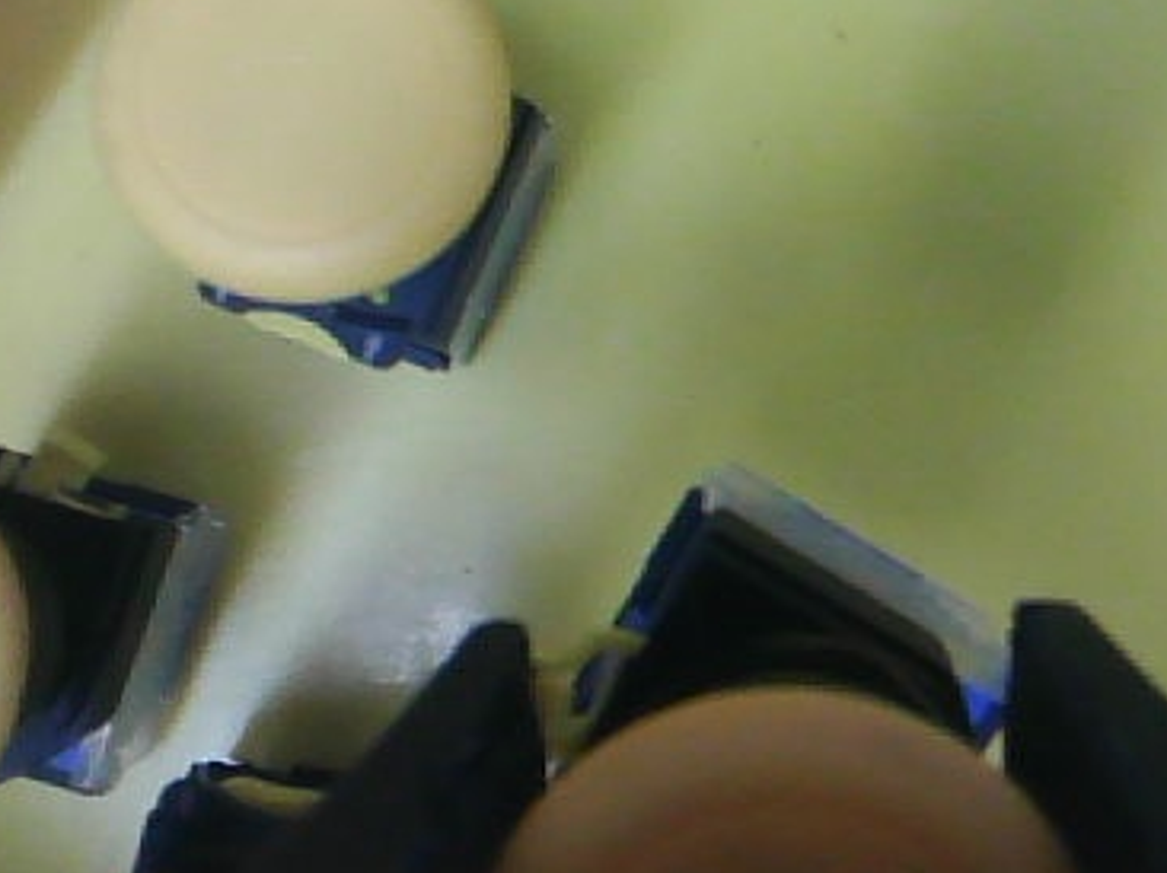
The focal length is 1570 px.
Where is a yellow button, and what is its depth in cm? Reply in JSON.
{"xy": [307, 71], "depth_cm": 14.9}
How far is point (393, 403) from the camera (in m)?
0.22
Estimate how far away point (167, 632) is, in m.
0.20
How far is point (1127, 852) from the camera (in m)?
0.08
